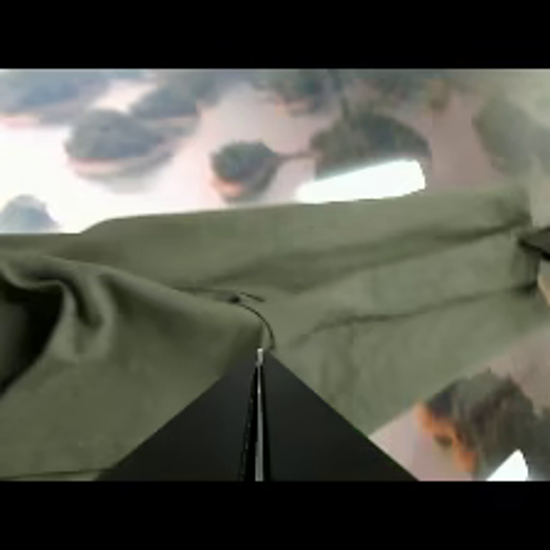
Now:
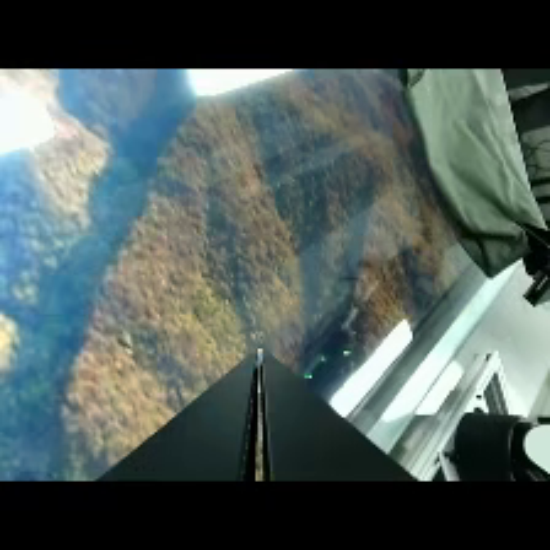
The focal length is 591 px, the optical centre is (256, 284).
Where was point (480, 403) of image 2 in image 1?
out of view
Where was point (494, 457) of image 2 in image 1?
out of view
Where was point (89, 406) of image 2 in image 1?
out of view
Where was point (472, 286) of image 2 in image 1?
out of view
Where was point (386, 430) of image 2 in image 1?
out of view
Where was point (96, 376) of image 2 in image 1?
out of view
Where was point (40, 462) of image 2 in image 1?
out of view
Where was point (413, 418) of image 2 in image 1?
out of view
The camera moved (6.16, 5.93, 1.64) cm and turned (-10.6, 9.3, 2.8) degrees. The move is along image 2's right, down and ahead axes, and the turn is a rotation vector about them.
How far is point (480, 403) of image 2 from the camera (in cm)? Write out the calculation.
Same point in image 1: out of view, so can't triangulate
Depth ≈ 84.3 cm
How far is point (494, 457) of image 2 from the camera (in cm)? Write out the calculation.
Same point in image 1: out of view, so can't triangulate
Depth ≈ 73.0 cm
